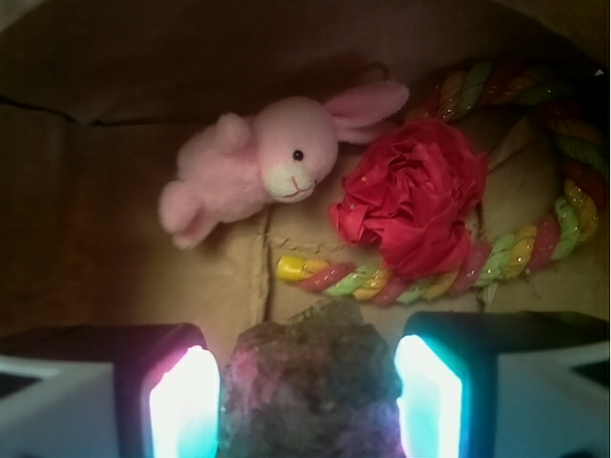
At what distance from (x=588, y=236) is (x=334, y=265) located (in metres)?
0.104

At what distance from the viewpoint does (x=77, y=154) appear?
0.497 feet

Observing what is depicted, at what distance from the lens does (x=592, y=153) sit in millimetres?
108

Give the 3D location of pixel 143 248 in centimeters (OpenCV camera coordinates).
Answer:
(-7.7, 0.8, 16.4)

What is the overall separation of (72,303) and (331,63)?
0.174 metres

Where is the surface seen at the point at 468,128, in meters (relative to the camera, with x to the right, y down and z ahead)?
(0.079, -0.046, 0.135)

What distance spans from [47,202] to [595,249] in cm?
25.4

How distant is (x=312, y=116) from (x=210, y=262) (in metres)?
0.087

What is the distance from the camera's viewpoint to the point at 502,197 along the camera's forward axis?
0.135m

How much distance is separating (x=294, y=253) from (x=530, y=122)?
0.382 feet

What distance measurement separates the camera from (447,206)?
0.338ft

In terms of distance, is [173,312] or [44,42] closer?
[44,42]

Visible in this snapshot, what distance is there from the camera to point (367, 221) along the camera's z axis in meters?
0.123

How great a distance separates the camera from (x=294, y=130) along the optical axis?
4.48 inches

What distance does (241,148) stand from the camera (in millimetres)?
109

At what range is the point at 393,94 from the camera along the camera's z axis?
111 mm

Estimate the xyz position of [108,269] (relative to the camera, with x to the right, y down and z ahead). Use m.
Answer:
(-0.098, 0.020, 0.166)

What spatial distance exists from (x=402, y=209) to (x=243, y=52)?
8.9 cm

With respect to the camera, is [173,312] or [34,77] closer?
[34,77]

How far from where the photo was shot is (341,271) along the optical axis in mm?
141

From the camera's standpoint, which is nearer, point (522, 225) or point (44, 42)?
point (44, 42)
